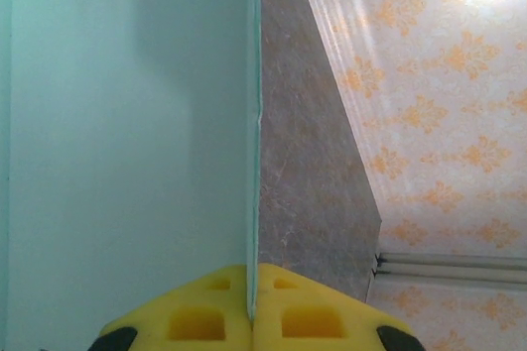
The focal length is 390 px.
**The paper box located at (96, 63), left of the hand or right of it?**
left

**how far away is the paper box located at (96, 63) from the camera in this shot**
around 12.9 centimetres

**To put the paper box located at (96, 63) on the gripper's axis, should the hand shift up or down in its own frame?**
up

